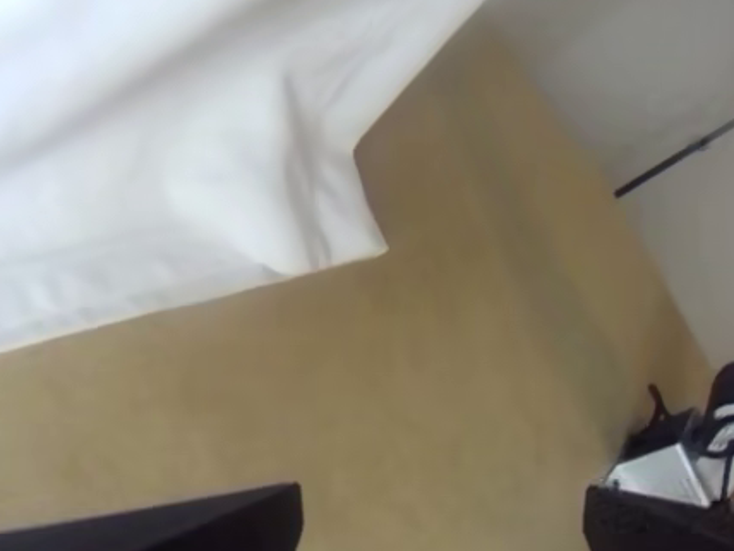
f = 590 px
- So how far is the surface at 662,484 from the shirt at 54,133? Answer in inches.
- ~17.6 in.
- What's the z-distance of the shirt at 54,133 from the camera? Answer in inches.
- ~9.8 in.
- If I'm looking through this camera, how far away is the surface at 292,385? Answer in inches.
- ~10.9 in.
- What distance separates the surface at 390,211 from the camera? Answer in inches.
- ~15.0 in.
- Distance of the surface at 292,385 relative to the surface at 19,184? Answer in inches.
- ~6.4 in.
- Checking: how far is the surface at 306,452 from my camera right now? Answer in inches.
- ~10.4 in.
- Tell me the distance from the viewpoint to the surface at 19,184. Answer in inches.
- ~9.3 in.
